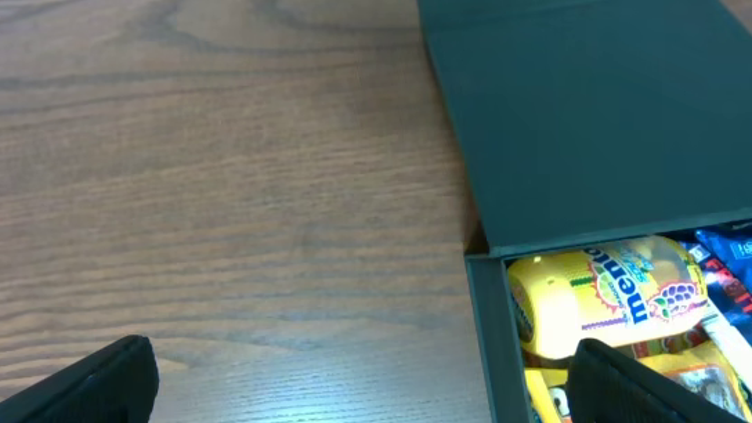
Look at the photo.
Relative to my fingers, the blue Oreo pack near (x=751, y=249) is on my right.
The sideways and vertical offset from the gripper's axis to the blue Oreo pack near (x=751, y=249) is 22.6 centimetres right and 6.4 centimetres down.
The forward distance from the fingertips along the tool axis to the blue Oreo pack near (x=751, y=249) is 14.7 centimetres.
